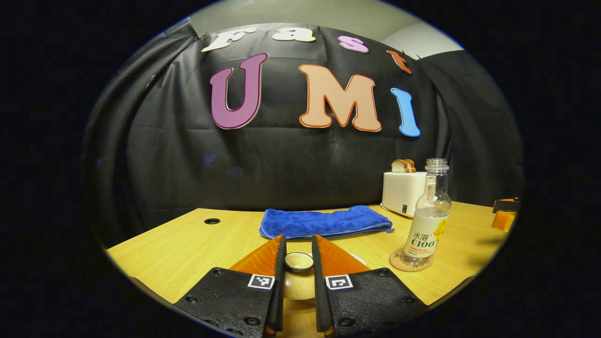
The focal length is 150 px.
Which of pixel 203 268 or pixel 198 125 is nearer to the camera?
pixel 203 268

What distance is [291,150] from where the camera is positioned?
19.89 inches

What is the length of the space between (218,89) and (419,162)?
95.2 cm

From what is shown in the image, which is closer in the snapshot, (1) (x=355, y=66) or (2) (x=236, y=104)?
(2) (x=236, y=104)

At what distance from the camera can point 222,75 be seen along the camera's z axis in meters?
0.409

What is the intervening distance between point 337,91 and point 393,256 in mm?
585

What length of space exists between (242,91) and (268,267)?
1.821 feet

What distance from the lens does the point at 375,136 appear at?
1.734ft

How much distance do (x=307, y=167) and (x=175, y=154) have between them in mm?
527

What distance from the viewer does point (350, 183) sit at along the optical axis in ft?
1.781

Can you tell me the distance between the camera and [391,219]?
1.274 ft

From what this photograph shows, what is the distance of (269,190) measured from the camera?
1.726 ft

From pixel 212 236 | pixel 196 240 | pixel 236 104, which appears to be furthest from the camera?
pixel 236 104

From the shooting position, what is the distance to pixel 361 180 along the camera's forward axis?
1.782ft

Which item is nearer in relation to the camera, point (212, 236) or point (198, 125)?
point (212, 236)

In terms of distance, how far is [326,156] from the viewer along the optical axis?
520 millimetres

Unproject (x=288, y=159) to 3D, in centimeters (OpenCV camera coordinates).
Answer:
(-3.7, -4.8, 51.0)

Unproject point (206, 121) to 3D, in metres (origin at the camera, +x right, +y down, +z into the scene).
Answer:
(-0.364, -0.222, 0.475)

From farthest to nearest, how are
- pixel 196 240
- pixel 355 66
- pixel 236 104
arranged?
pixel 355 66 → pixel 236 104 → pixel 196 240

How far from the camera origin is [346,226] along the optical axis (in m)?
0.310

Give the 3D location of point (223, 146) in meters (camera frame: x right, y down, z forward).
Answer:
(-0.279, -0.107, 0.495)

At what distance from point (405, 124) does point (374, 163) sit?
289mm

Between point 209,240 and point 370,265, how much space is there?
0.339 m
